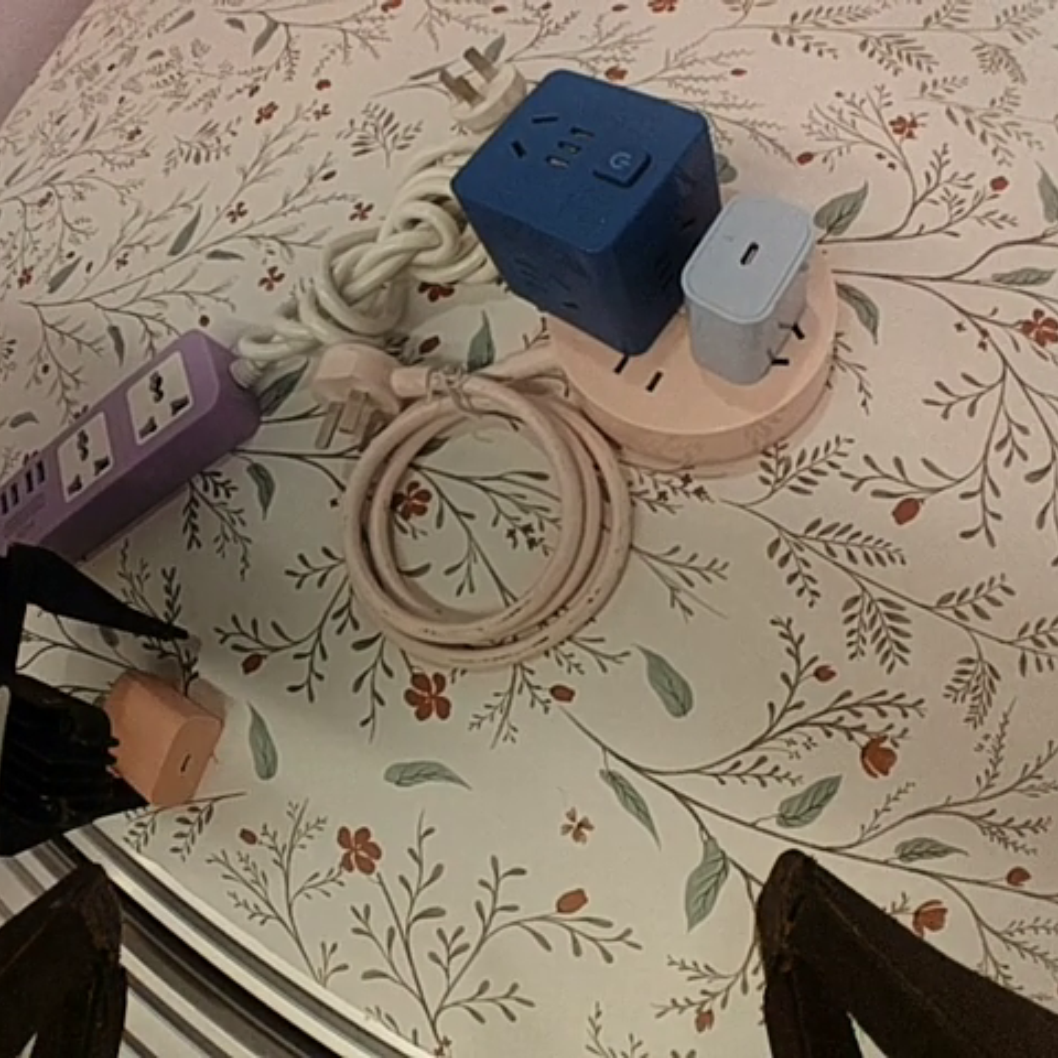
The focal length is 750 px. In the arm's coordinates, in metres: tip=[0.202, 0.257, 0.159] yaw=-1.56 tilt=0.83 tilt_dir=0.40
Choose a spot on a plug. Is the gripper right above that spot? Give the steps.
Plug: at (483, 104)
Where the gripper would land: (620, 822)
Gap right in the picture ≈ -0.015 m
Gap up in the picture ≈ 0.270 m
Picture right, in the arm's axes = (cos(yaw), sin(yaw)) = (cos(-1.56), sin(-1.56)) = (0.011, -1.000)
Picture up, in the arm's axes = (-sin(yaw), cos(yaw)) = (1.000, 0.011)
Move = gap right × picture right + gap up × picture up = -0.015 × (0.011, -1.000) + 0.270 × (1.000, 0.011) = (0.270, 0.018) m
Target = tip + move = (0.202, 0.257) + (0.270, 0.018) = (0.472, 0.275) m
Distance to move = √(0.270² + 0.018²) = 0.271 m
Lined up (within 0.02 m)? 0.271 ≥ 0.02, so no
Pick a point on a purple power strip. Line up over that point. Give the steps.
Purple power strip: at (179, 413)
Where the gripper would land: (620, 822)
Gap right in the picture ≈ -0.163 m
Gap up in the picture ≈ 0.166 m
Picture right, in the arm's axes = (cos(yaw), sin(yaw)) = (cos(-1.56), sin(-1.56)) = (0.011, -1.000)
Picture up, in the arm's axes = (-sin(yaw), cos(yaw)) = (1.000, 0.011)
Move = gap right × picture right + gap up × picture up = -0.163 × (0.011, -1.000) + 0.166 × (1.000, 0.011) = (0.164, 0.165) m
Target = tip + move = (0.202, 0.257) + (0.164, 0.165) = (0.366, 0.422) m
Distance to move = √(0.164² + 0.165²) = 0.233 m
Lined up to begin with (within 0.02 m)? 0.233 ≥ 0.02, so no
